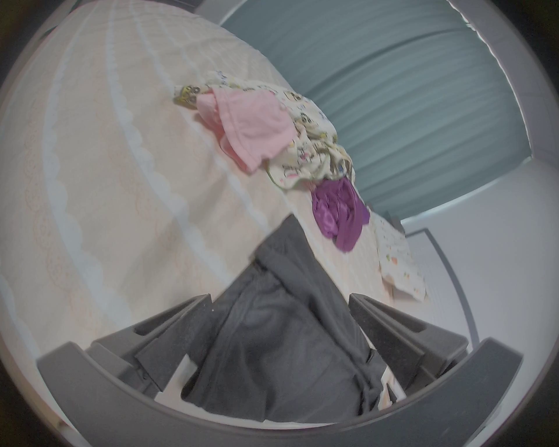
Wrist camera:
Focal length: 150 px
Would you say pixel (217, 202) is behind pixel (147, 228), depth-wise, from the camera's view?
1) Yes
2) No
1
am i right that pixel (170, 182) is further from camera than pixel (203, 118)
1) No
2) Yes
1
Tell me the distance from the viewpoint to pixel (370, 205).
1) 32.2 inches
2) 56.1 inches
2
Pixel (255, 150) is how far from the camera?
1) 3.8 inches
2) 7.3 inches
2
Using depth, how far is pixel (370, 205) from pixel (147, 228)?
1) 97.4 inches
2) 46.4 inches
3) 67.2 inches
3
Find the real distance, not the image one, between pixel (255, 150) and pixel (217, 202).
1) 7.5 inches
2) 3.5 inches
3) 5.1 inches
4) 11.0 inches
2
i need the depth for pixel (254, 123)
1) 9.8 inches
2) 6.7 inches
2
